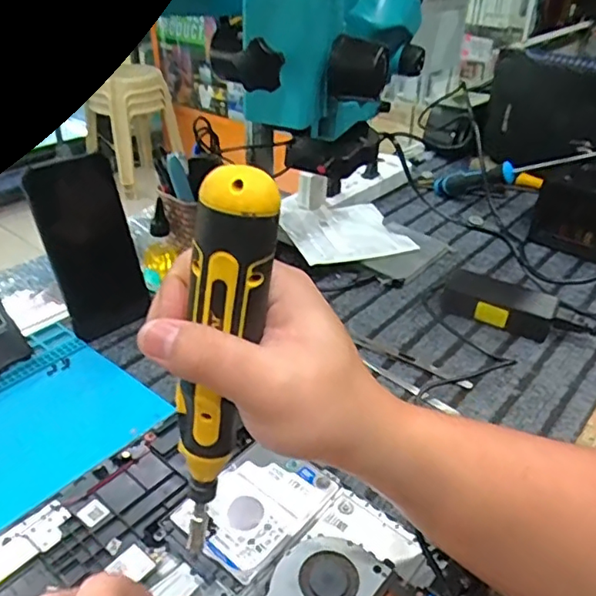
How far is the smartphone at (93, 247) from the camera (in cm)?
53.0
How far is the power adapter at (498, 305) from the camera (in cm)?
58.1
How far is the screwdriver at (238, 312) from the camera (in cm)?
27.8
